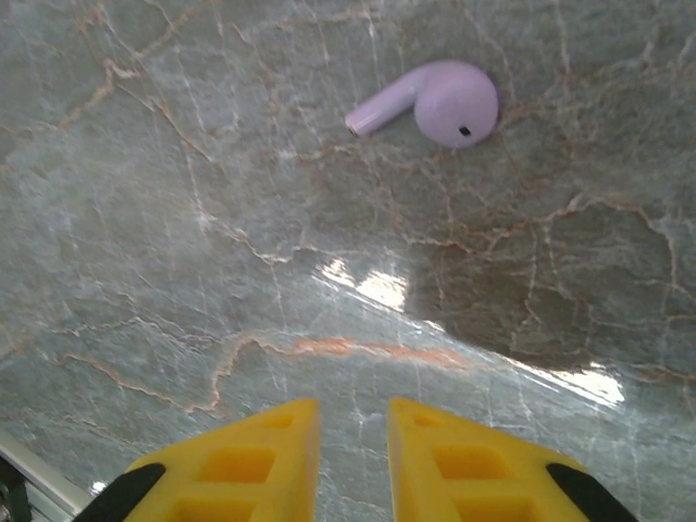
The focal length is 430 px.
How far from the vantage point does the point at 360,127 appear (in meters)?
0.097

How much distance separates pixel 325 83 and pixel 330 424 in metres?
0.103

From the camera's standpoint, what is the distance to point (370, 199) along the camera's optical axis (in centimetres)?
10.6

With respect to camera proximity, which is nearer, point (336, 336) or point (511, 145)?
point (511, 145)

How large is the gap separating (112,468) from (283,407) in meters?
0.196

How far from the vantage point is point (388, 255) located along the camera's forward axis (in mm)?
109

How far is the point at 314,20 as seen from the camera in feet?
0.319

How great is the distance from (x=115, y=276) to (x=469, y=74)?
148 millimetres

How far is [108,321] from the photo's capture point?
0.177 m

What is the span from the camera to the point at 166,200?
5.42 inches

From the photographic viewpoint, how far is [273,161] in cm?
11.5

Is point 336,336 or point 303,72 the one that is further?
point 336,336

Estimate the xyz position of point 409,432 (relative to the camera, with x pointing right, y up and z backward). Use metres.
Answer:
(0.010, -0.030, -0.073)

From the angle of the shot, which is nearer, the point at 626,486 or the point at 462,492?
the point at 462,492

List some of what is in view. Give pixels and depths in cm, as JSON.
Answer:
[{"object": "grey table", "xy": [151, 239], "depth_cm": 14.7}]

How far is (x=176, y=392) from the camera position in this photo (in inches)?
6.77

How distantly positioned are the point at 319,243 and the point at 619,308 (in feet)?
0.239

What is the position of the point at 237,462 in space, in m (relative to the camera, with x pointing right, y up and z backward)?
(-0.019, -0.034, -0.071)
